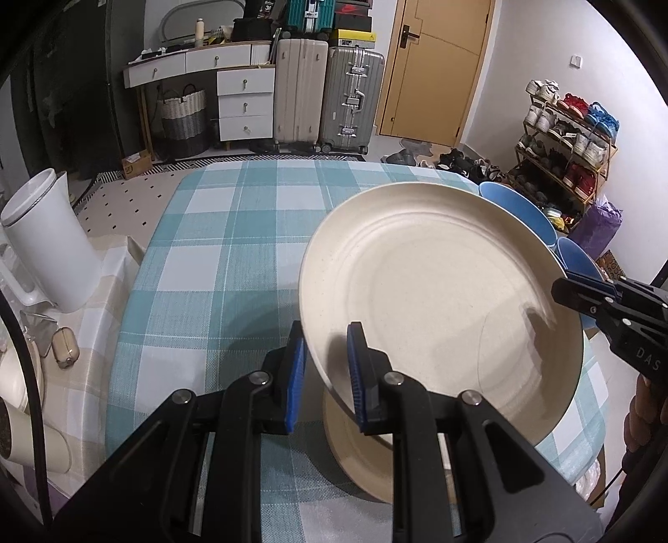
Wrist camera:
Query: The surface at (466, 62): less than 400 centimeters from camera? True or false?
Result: true
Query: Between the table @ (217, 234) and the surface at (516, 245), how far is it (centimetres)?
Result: 41.2 centimeters
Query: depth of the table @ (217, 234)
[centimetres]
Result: 39.4 centimeters
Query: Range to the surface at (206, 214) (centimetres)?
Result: 42.8 centimeters
